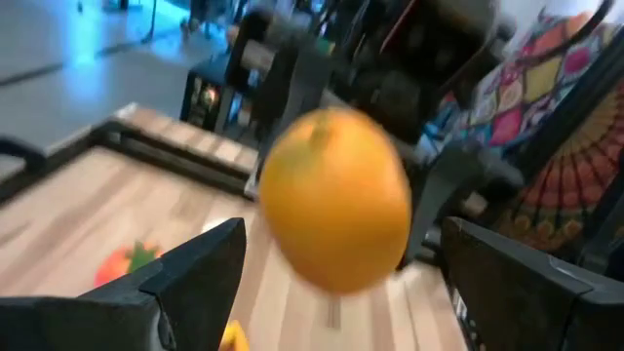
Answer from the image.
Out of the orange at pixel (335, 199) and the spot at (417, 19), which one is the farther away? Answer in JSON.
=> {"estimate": "spot at (417, 19)"}
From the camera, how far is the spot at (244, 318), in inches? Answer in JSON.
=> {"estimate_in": 16.2}
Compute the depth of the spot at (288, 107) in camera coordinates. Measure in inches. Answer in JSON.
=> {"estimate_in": 5.6}
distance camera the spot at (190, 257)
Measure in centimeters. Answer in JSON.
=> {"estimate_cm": 7.5}
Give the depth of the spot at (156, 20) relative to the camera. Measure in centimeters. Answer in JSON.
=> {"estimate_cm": 367.1}
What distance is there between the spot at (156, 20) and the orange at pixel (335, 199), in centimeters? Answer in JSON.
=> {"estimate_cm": 444.2}
